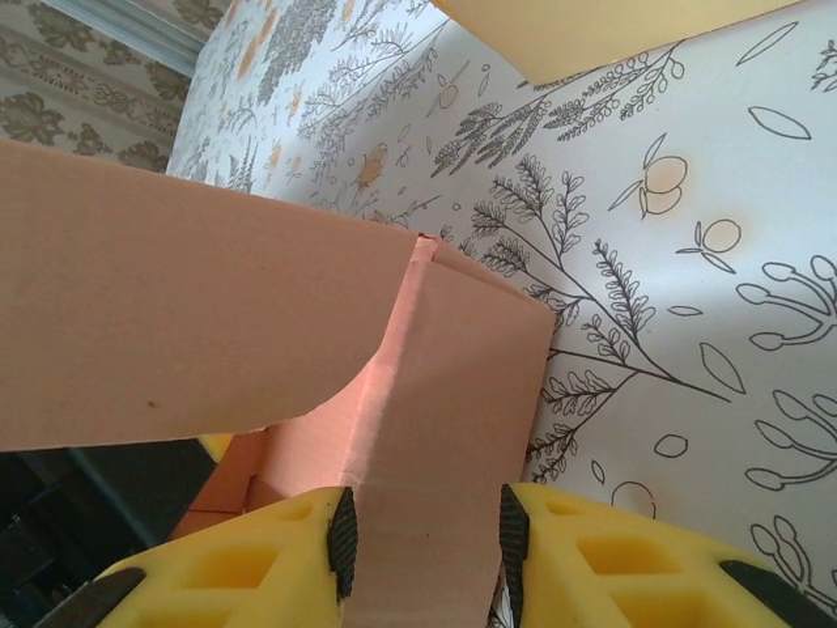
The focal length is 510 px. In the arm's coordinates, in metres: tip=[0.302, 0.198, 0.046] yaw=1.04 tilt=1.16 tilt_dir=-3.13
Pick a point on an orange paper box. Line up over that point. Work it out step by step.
Orange paper box: pixel (173, 308)
Where the gripper would land: (544, 516)
Error right in the picture: about 0.000 m
Error up in the picture: about 0.026 m
Picture right, in the arm's axes = (cos(yaw), sin(yaw)) = (cos(1.04), sin(1.04)) = (0.506, 0.862)
Picture up, in the arm's axes = (-sin(yaw), cos(yaw)) = (-0.862, 0.506)
Move = error right * picture right + error up * picture up = 0.000 * (0.506, 0.862) + 0.026 * (-0.862, 0.506) = (-0.022, 0.013) m
New position = tip + move = (0.302, 0.198) + (-0.022, 0.013) = (0.280, 0.211) m
Distance to move = sqrt((-0.022)^2 + 0.013^2) = 0.026 m
Lined up to begin with (within 0.02 m)? 0.026 >= 0.02, so no
